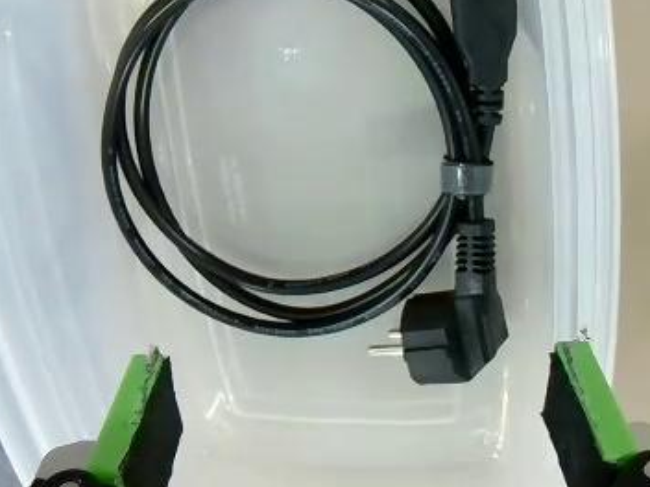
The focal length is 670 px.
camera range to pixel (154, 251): 306 millimeters
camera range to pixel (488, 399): 304 millimeters
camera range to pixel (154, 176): 280 millimeters
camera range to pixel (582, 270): 171 millimeters
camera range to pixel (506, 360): 296 millimeters
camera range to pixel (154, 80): 276 millimeters
